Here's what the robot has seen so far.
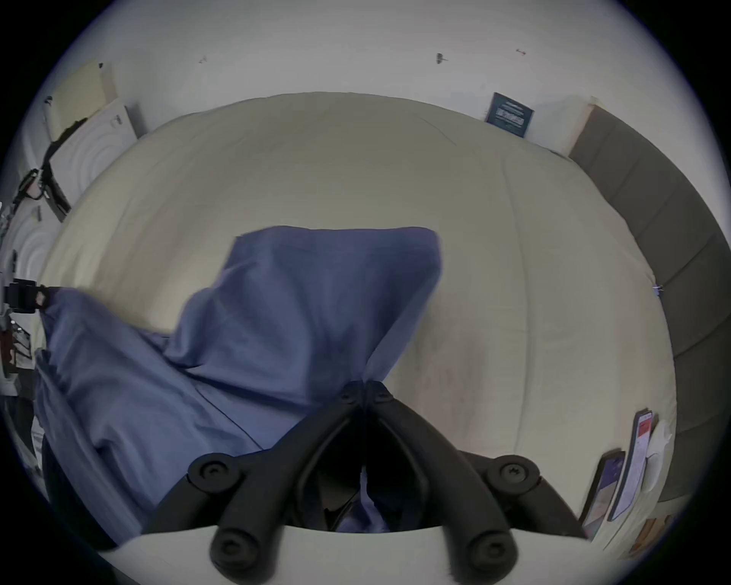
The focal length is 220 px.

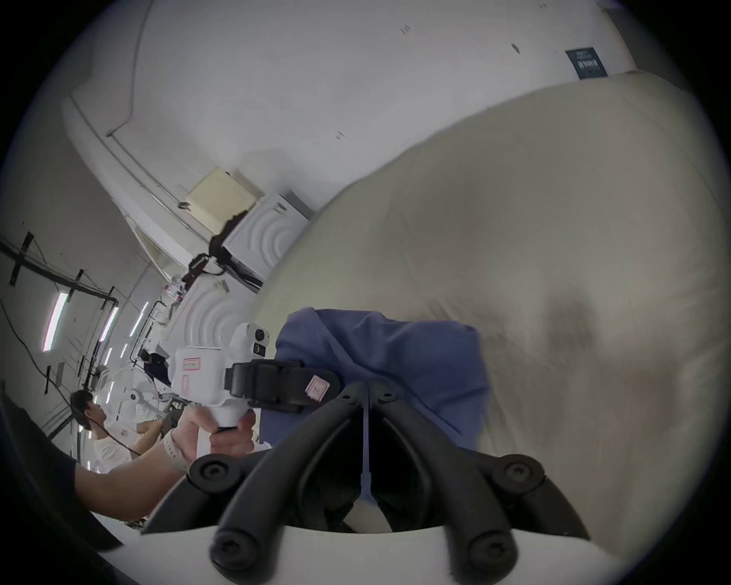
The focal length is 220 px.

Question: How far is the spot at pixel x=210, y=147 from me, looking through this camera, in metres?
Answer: Roughly 1.21 meters

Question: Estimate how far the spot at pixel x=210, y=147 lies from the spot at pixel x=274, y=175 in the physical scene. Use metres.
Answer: Roughly 0.71 meters

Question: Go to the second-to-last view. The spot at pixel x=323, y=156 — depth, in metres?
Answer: Roughly 0.23 meters

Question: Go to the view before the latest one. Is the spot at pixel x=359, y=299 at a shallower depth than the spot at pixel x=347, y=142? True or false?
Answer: True

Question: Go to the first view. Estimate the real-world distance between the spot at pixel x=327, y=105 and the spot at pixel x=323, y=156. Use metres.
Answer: Roughly 0.33 meters

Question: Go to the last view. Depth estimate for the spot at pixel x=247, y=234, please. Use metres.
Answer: Roughly 1.15 meters

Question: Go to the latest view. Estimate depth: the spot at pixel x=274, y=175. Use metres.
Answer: Roughly 1.36 meters

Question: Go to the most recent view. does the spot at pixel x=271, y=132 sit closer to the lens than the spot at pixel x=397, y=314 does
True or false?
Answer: False

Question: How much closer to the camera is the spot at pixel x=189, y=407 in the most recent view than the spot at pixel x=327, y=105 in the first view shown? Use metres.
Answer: 0.22 meters

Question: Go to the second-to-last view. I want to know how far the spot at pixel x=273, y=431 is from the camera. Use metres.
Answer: Roughly 0.10 meters

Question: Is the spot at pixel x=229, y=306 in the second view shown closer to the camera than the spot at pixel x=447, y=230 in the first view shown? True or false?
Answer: False

